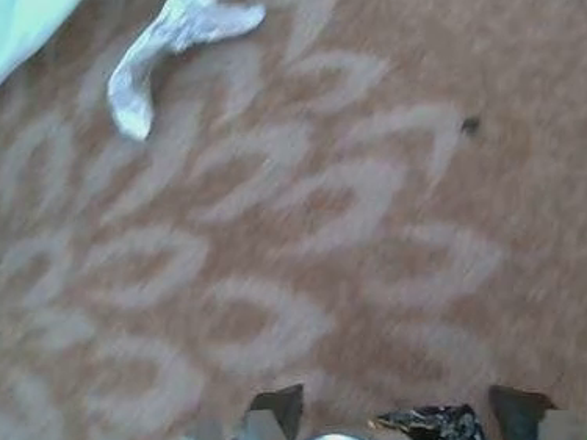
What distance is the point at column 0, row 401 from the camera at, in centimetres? 25.3 cm
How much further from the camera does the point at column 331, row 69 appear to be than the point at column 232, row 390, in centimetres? 4.1 cm
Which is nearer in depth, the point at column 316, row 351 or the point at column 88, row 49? The point at column 316, row 351
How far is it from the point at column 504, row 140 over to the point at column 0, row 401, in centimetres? 22.8 cm
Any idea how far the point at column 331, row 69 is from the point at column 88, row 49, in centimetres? 11.8 cm
